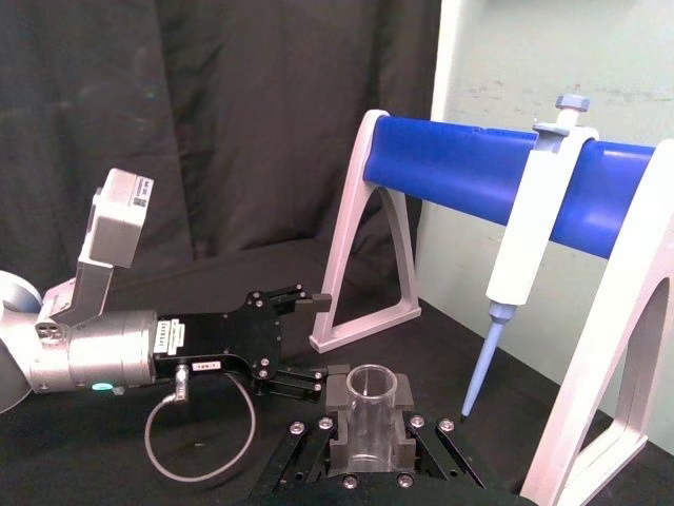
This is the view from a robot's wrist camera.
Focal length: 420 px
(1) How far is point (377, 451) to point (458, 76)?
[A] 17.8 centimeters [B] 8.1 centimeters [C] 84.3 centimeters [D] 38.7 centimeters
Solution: C
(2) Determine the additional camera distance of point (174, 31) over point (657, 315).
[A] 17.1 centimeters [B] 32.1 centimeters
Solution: B
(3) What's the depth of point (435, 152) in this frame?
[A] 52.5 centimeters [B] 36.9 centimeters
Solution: B
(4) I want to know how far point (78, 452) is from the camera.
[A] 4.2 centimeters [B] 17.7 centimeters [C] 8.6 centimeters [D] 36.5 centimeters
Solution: D
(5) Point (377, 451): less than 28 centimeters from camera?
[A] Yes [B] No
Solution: A
